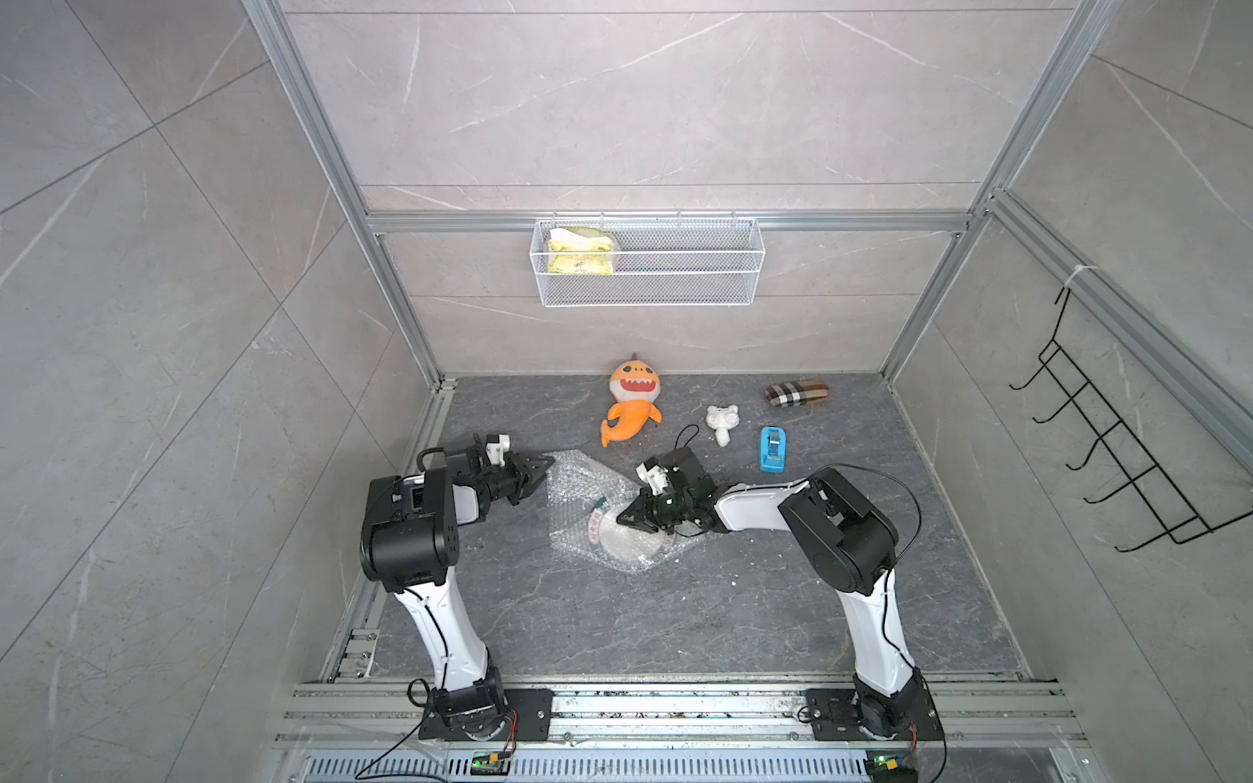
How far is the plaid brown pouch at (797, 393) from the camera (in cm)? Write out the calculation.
Edges: (763, 393), (831, 393)
Physical span ≈ 17.0 cm
Span in pixels = 831 − 763 = 68 px
Focal length ≈ 480 px
Depth = focal length × physical span / span in pixels = 480 × 17.0 / 68 = 120.0 cm
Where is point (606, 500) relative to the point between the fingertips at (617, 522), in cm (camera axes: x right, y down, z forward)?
-2.3, -4.3, 0.8
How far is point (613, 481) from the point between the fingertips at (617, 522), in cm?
8.2
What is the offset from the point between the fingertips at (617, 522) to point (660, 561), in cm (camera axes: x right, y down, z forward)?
8.3, 6.0, -5.5
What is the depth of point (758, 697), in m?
0.780
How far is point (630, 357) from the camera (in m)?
1.188
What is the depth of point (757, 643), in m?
0.823
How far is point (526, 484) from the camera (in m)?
0.919
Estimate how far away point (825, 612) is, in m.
0.857
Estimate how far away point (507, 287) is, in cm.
106.2
